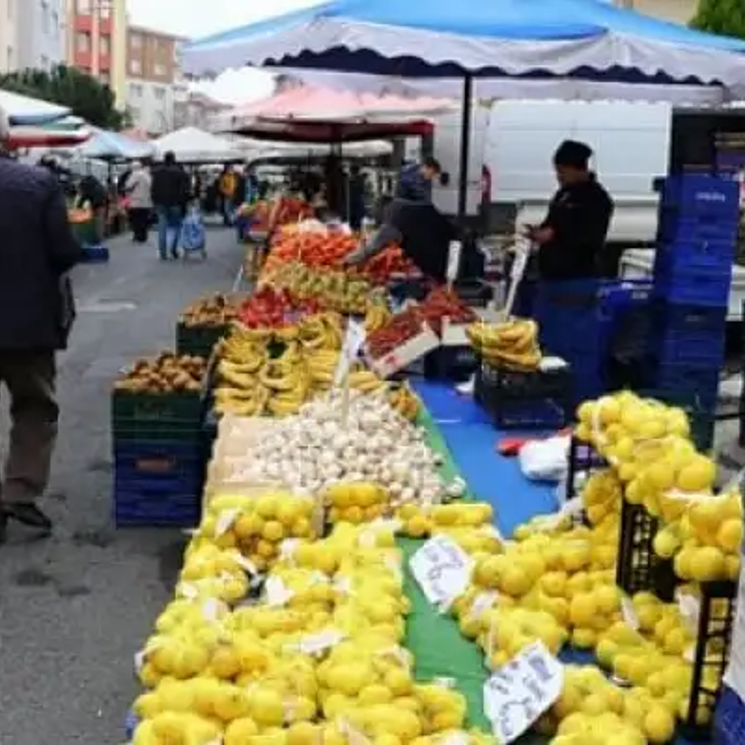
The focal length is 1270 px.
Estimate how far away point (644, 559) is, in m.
3.11
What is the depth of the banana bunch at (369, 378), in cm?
581.2
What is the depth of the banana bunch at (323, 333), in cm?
718.0
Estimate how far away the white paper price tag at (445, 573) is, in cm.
355.1
